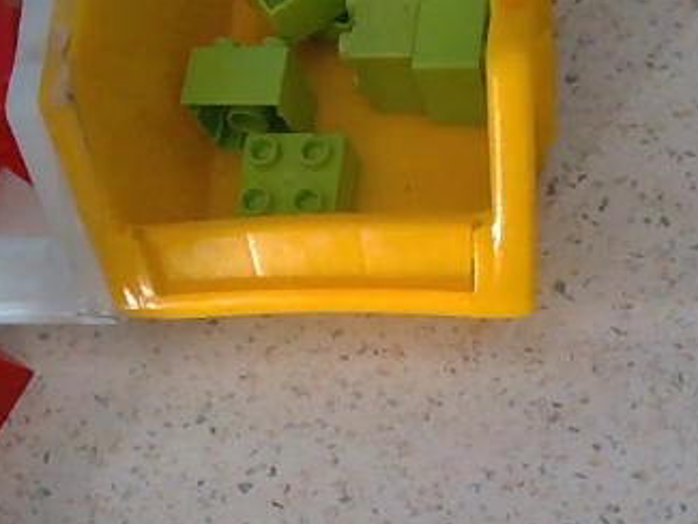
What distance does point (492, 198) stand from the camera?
0.20 meters

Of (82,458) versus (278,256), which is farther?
(82,458)

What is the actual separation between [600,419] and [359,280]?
0.252 feet

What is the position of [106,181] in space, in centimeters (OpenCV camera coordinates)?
(-6.3, -2.1, 22.6)

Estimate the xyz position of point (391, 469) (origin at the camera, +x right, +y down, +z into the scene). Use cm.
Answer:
(1.2, 6.0, 23.9)

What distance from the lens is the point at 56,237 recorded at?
23.6 centimetres

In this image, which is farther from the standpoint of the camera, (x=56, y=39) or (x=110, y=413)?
(x=110, y=413)

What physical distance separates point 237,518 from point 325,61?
0.15 metres

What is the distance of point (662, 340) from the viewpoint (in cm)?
23.0

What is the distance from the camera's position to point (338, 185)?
25.1 cm

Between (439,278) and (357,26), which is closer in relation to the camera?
(439,278)

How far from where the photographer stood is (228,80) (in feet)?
0.84

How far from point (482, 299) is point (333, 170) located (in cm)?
6.4

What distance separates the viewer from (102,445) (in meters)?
0.27

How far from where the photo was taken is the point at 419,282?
21.9 centimetres

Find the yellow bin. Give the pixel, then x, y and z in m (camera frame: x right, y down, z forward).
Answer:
(329,265), at (-0.005, 0.001, 0.223)

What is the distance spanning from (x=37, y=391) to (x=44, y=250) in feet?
0.20

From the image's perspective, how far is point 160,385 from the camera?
27.0 centimetres
